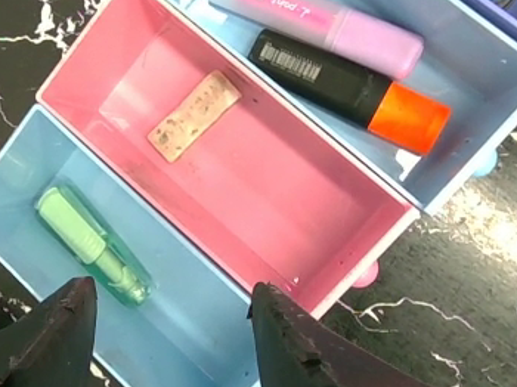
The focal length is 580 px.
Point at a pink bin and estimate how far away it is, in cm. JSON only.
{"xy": [265, 192], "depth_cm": 32.0}
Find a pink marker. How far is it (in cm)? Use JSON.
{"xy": [278, 5], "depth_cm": 29.9}
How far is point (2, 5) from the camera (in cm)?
35.9
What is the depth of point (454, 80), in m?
0.297
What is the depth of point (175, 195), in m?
0.307
